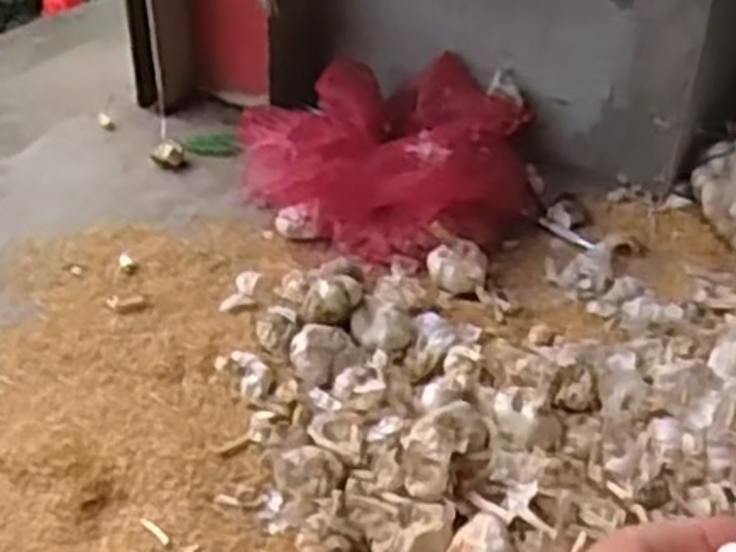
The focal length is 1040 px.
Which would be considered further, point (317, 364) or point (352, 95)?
point (352, 95)

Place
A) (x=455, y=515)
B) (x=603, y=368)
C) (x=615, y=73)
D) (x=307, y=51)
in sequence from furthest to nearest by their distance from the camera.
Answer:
1. (x=307, y=51)
2. (x=615, y=73)
3. (x=603, y=368)
4. (x=455, y=515)

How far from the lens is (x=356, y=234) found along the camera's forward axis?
131.9 cm

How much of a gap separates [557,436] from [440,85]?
24.52 inches

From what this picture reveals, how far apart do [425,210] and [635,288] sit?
0.923 ft

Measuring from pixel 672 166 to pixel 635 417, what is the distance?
1.602 feet

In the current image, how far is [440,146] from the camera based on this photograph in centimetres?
133.1

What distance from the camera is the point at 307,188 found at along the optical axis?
52.61 inches

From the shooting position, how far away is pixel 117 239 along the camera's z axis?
1343 mm

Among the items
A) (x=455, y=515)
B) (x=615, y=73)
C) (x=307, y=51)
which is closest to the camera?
(x=455, y=515)

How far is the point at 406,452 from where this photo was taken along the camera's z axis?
99.3 cm

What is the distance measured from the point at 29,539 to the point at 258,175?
0.588m

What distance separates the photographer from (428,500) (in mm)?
968

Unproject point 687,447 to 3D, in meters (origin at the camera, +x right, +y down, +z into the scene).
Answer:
(0.314, 0.169, 1.007)

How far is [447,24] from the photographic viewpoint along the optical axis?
150.5cm

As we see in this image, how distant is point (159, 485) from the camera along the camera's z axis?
3.282 ft

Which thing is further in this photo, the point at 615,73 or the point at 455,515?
the point at 615,73

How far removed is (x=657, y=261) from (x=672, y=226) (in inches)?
3.50

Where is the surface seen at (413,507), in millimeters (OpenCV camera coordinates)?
(43, 215, 965)

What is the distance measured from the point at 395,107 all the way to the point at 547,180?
0.833 feet

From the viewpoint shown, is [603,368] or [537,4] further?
[537,4]

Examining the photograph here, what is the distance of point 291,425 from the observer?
1.050 m

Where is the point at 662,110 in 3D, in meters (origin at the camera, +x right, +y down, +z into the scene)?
(0.400, -0.224, 1.393)
